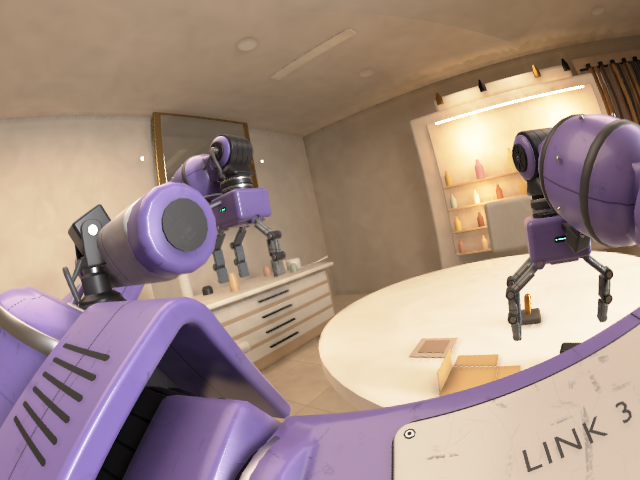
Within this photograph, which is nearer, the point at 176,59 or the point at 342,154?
the point at 176,59

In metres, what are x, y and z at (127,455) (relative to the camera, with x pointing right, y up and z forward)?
(-0.104, -0.117, 0.101)

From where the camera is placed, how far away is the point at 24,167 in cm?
176.4

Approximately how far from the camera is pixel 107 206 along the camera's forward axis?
253.3 cm

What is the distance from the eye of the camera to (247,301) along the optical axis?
263.9 cm

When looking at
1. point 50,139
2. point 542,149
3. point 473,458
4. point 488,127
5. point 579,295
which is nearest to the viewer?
point 473,458

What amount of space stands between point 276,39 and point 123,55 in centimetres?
142.4

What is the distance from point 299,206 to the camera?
16.419ft

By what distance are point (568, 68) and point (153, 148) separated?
5.338 m

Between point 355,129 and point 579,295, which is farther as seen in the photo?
point 355,129

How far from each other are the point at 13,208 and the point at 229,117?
9.952 ft

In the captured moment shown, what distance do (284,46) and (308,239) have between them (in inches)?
128.51

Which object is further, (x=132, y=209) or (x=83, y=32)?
(x=83, y=32)

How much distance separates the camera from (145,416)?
124 mm

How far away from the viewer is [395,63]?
3072mm

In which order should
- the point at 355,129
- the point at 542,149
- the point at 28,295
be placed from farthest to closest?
the point at 355,129, the point at 542,149, the point at 28,295

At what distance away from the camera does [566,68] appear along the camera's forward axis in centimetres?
225.7

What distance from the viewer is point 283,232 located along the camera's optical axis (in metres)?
4.609

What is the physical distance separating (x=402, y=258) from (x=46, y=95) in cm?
518.6

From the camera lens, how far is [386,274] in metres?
4.741

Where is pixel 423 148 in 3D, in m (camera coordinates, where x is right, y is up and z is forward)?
(1.449, 1.281, 3.754)

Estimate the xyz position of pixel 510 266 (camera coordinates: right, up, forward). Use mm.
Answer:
(1137, -158, 1472)

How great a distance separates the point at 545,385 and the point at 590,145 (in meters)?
0.214
